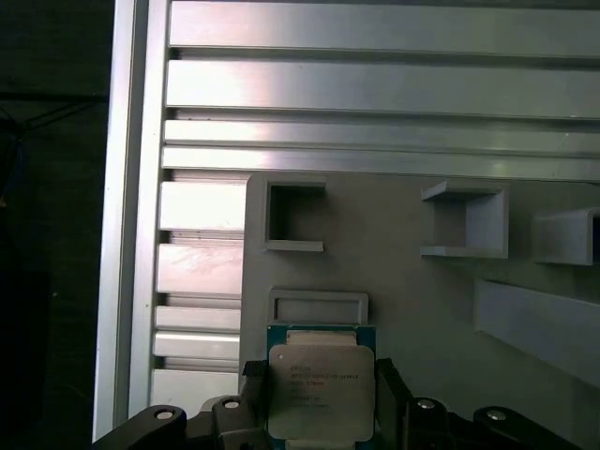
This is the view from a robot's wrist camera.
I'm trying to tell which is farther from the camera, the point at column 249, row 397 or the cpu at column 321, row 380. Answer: The cpu at column 321, row 380
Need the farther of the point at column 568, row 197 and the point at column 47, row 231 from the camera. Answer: The point at column 47, row 231
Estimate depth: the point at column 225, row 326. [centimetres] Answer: About 23.5 cm
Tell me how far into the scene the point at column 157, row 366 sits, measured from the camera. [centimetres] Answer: About 23.7 cm
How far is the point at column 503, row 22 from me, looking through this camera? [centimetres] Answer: About 23.6 cm
